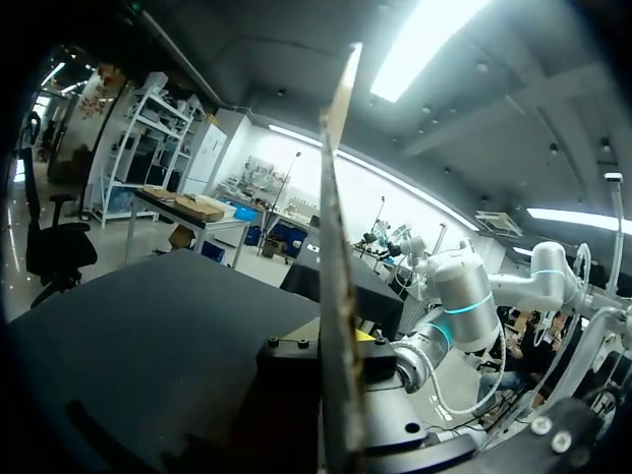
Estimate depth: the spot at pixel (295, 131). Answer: Its depth is about 405.8 centimeters.
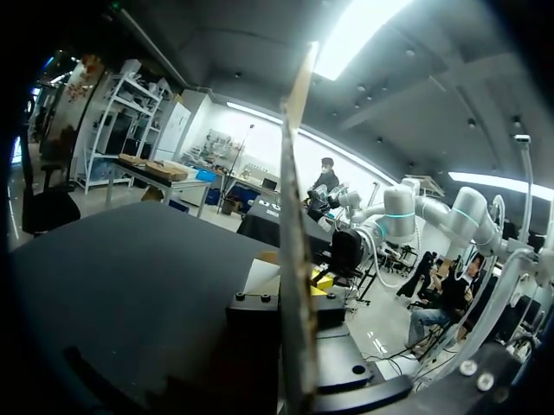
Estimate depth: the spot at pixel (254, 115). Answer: Its depth is about 428.1 centimeters.
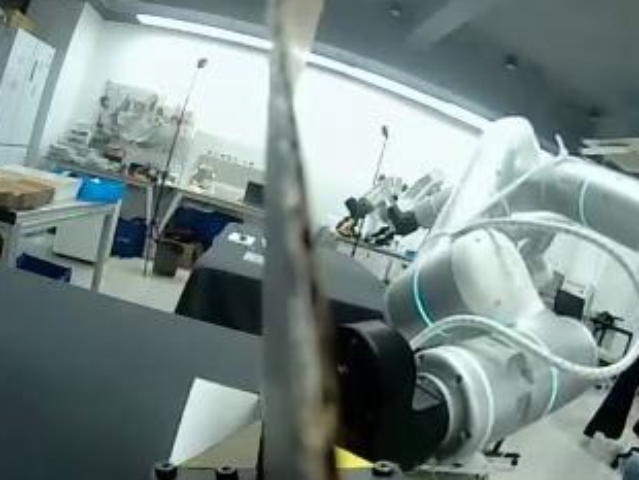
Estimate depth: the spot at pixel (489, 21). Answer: Its depth is about 362.3 centimeters.
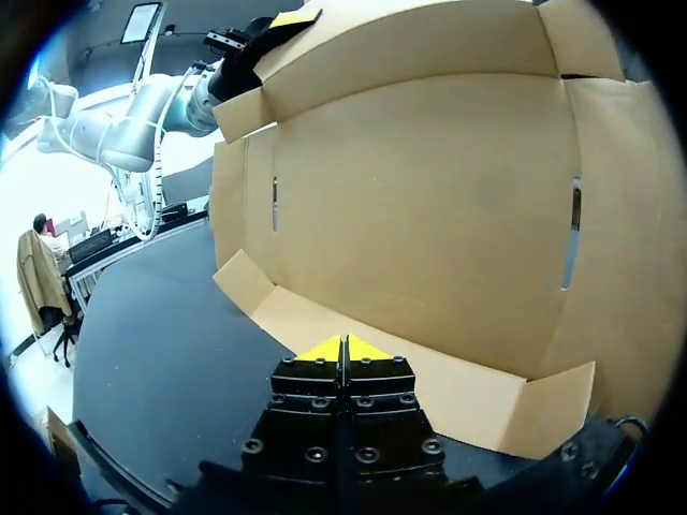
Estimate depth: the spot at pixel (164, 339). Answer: Its depth is about 13.0 centimeters.
